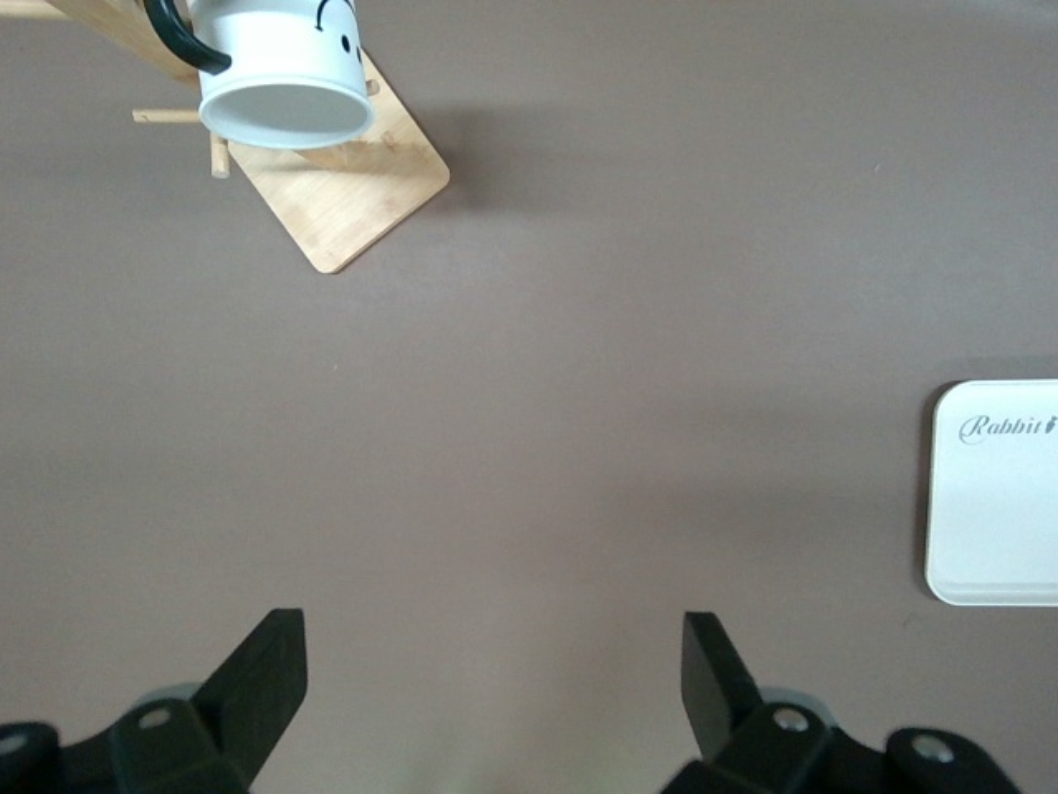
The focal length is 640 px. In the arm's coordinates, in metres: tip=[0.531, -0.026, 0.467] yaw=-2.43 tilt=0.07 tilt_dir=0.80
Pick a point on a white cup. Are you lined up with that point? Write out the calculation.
White cup: pixel (276, 62)
Spot straight below the gripper: (556, 422)
Gap right in the image ≈ -0.129 m
Gap up in the image ≈ 0.222 m
Image right, in the arm's axes = (cos(yaw), sin(yaw)) = (cos(-2.43), sin(-2.43)) = (-0.757, -0.653)
Image up, in the arm's axes = (-sin(yaw), cos(yaw)) = (0.653, -0.757)
Move = gap right × image right + gap up × image up = -0.129 × (-0.757, -0.653) + 0.222 × (0.653, -0.757) = (0.243, -0.084) m
Goal = tip + move = (0.531, -0.026) + (0.243, -0.084) = (0.774, -0.110) m
Distance to move = √(0.243² + (-0.084)²) = 0.257 m
Lined up (within 0.02 m)? 0.257 ≥ 0.02, so no
